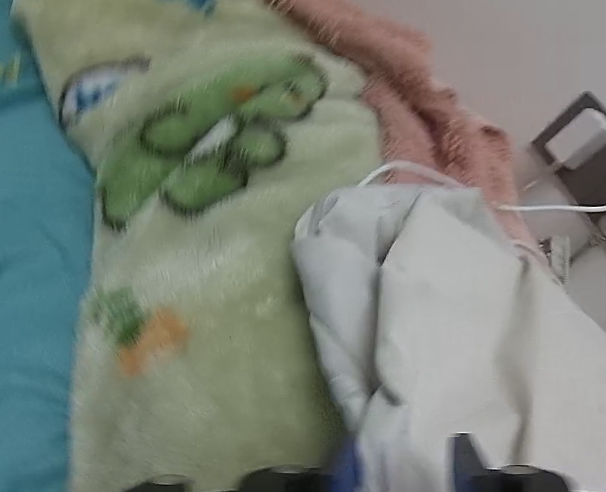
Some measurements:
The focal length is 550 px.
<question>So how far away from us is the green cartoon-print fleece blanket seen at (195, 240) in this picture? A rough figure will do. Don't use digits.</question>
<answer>Thirty-one centimetres.</answer>
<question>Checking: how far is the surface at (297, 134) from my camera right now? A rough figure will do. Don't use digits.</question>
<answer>Thirty-six centimetres.</answer>
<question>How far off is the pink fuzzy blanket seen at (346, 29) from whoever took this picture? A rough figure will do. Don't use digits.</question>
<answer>Forty-eight centimetres.</answer>
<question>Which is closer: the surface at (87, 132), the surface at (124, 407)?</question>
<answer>The surface at (124, 407).</answer>
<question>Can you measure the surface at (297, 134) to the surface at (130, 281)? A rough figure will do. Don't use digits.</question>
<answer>Fourteen centimetres.</answer>
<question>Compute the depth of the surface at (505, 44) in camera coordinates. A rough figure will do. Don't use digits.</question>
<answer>Fifty-seven centimetres.</answer>
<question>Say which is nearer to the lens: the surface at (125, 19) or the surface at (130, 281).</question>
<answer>The surface at (130, 281).</answer>
